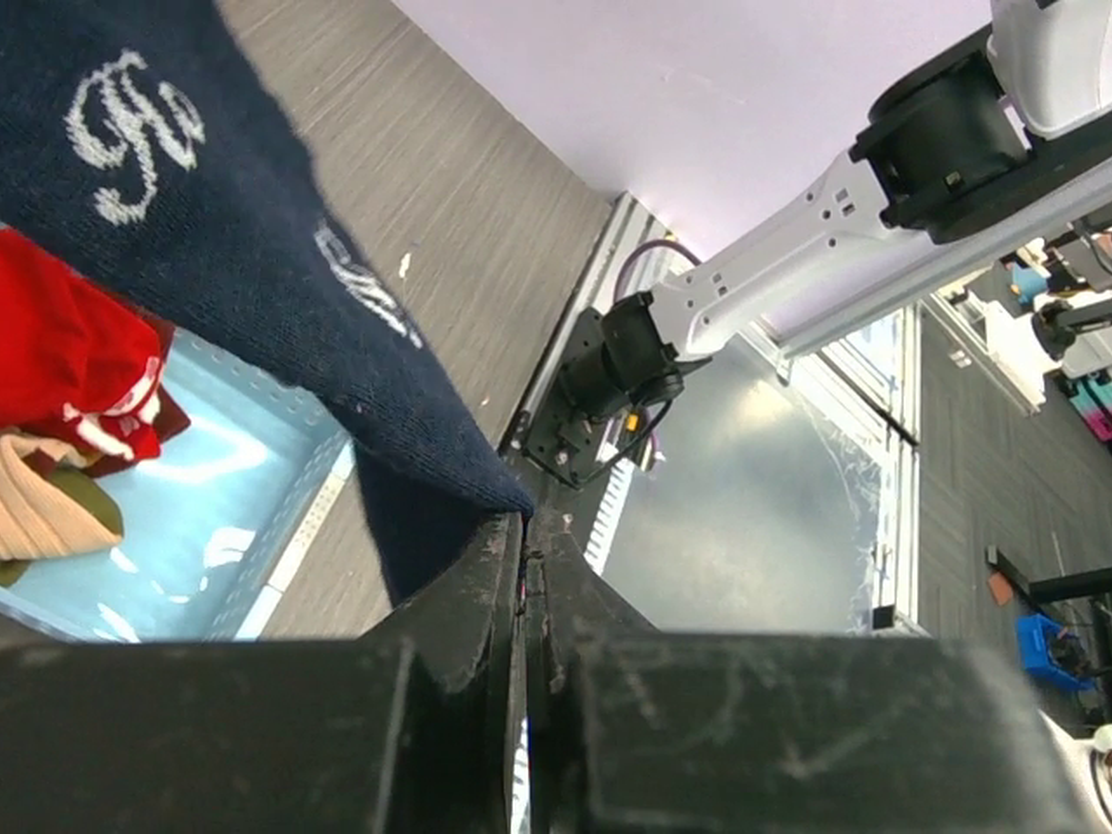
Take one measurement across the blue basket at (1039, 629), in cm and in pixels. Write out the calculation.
True span ≈ 34.0 cm
Edge pixels: (1025, 616), (1065, 690)
Span in the image = √((1065 − 1025)² + (690 − 616)²) = 84 px
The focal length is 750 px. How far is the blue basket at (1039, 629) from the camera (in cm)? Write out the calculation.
Depth = focal length × true span / span in the image = 750 × 34.0 / 84 = 303.6 cm
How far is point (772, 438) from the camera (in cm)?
89.5
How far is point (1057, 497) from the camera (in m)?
3.594
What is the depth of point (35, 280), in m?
0.392
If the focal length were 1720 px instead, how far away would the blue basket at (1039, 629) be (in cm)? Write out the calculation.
Depth = focal length × true span / span in the image = 1720 × 34.0 / 84 = 696.2 cm
